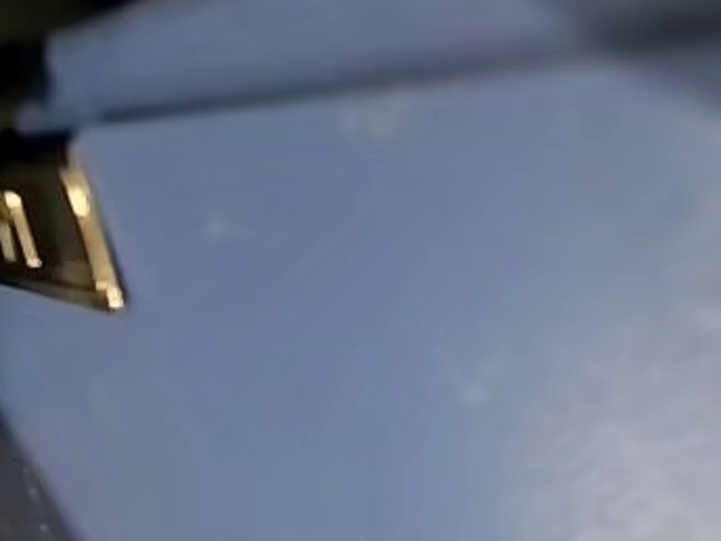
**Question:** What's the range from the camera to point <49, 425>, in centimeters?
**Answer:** Close to 10 centimeters.

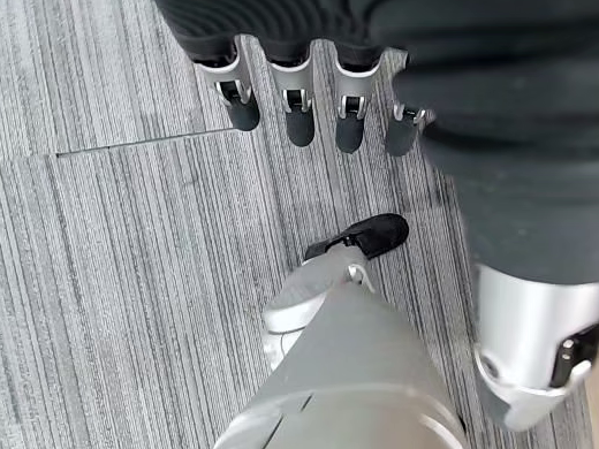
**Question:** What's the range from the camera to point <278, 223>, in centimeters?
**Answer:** Close to 61 centimeters.

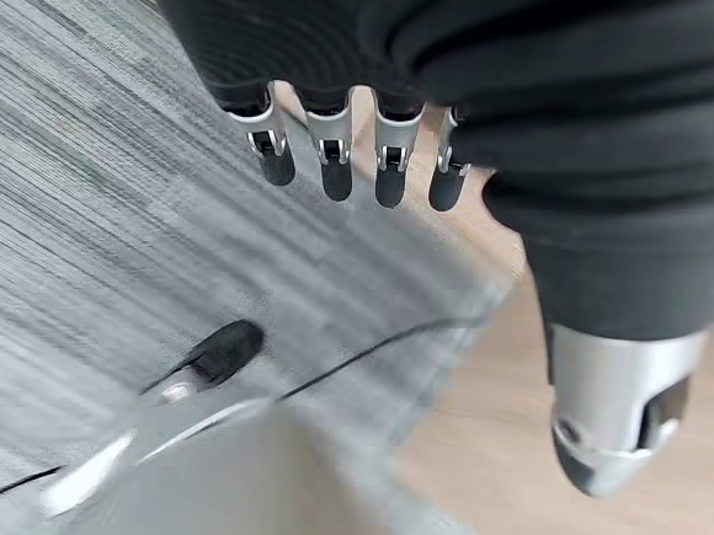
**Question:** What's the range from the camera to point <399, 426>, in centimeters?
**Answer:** Close to 65 centimeters.

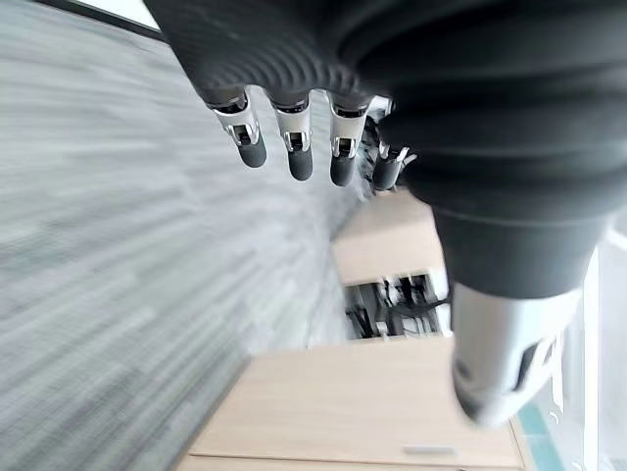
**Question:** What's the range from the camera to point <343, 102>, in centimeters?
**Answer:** Close to 12 centimeters.

